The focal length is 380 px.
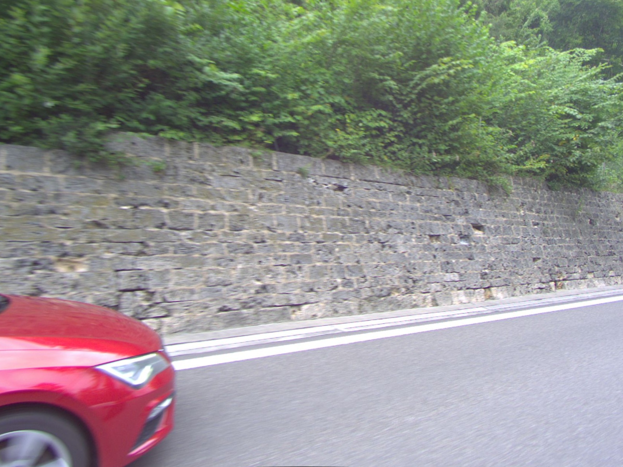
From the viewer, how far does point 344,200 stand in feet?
24.4

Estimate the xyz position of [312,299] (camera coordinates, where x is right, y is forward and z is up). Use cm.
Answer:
(2, 654, -109)

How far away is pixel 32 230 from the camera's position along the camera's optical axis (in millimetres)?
4696

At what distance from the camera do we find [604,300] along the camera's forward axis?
9214 millimetres

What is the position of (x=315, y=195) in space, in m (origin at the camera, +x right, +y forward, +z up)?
(0.06, 7.04, 0.68)

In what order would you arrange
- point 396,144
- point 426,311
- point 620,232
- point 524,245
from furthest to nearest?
point 620,232 > point 524,245 > point 396,144 > point 426,311

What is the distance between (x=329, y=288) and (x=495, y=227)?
5528 mm

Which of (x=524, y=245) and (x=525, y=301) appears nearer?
(x=525, y=301)

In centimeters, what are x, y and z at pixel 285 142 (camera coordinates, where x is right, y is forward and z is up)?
(-55, 798, 182)

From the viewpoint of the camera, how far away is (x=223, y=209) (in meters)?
6.09

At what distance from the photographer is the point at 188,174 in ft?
19.5

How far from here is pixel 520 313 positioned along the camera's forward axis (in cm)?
743

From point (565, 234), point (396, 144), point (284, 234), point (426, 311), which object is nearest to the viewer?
point (284, 234)

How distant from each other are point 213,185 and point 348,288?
117 inches

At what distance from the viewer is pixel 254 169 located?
657 centimetres

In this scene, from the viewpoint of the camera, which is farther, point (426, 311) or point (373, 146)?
point (373, 146)

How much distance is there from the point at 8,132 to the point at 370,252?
19.4 feet

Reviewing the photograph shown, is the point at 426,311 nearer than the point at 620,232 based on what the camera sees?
Yes

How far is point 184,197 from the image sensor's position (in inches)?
229

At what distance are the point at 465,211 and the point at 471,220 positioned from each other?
24 cm

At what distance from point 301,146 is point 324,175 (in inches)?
28.2

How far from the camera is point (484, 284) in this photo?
925 centimetres

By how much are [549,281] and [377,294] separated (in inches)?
248
